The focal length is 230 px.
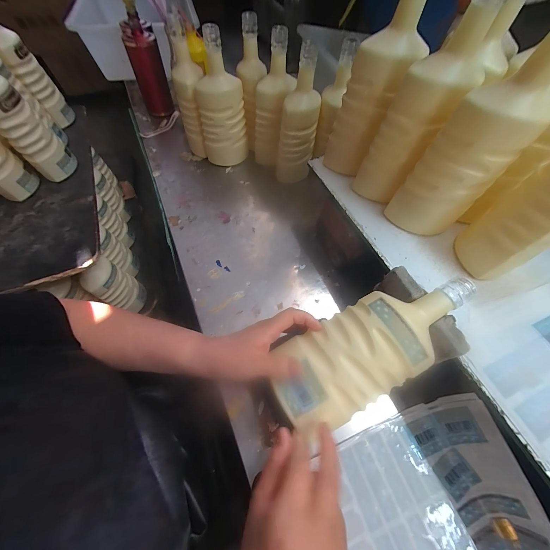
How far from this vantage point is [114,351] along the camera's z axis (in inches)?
11.11

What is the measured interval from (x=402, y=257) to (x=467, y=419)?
0.24 m

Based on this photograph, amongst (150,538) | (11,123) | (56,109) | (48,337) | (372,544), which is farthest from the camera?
(56,109)

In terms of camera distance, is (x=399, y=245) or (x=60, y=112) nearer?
(x=399, y=245)

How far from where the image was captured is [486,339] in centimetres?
28.9

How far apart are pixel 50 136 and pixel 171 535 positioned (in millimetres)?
696

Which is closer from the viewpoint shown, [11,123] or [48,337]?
[48,337]

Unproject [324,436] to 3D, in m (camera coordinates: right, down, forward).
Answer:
(0.049, 0.158, 0.227)

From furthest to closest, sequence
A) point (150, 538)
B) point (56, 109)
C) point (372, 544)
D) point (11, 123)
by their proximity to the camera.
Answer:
point (56, 109) > point (11, 123) > point (372, 544) > point (150, 538)

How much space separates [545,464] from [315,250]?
0.41 meters

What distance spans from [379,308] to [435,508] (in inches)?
11.03

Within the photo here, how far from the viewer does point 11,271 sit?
1.384 feet

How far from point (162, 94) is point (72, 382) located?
0.75 m

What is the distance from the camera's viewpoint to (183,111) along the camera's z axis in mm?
525

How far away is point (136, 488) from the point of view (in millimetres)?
199

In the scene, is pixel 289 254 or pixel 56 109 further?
pixel 56 109

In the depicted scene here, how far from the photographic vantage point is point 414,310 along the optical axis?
0.27 meters

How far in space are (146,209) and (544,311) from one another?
1722mm

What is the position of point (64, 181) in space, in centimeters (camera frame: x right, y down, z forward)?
(-47.5, -21.1, 52.3)

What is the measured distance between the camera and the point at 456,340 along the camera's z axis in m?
0.26

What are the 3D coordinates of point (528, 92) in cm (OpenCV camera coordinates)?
(24.8, -17.9, 22.7)

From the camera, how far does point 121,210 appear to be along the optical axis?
0.75m

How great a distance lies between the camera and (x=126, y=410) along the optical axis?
0.24m
